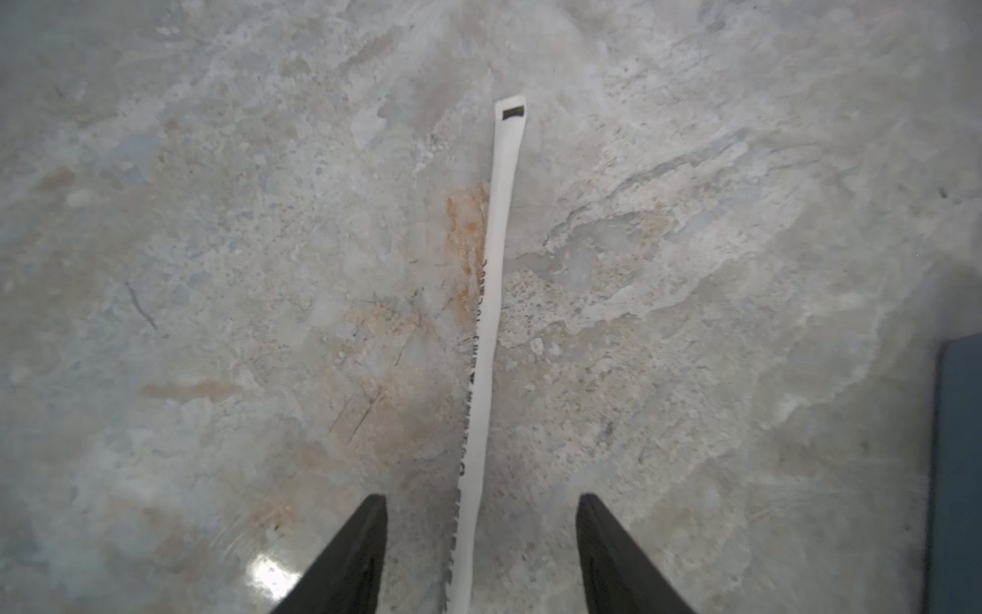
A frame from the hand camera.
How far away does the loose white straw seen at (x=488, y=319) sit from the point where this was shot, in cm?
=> 13 centimetres
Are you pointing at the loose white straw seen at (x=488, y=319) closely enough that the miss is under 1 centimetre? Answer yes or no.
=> no
